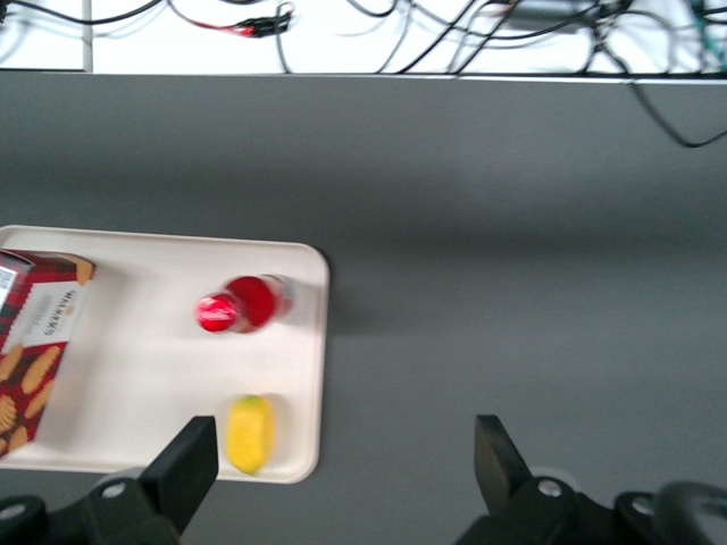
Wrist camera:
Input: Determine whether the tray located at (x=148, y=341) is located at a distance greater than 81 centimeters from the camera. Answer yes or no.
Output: No
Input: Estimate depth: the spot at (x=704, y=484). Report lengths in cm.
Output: Close to 50.4 centimeters.
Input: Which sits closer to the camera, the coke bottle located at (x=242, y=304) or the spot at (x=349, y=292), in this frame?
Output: It's the coke bottle located at (x=242, y=304).
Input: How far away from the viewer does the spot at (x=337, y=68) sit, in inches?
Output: Estimated at 19.5 inches.
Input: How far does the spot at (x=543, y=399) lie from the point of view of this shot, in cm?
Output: The depth is 49.9 centimeters.
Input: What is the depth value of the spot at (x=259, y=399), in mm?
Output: Estimated at 462 millimeters.
